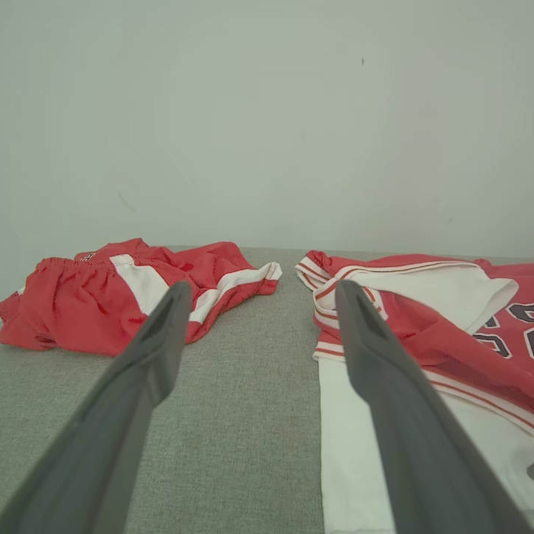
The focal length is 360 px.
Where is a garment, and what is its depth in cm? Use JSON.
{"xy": [78, 308], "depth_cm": 30.1}
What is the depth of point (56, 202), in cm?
63.6
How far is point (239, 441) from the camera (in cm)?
22.2
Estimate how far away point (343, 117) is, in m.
0.55
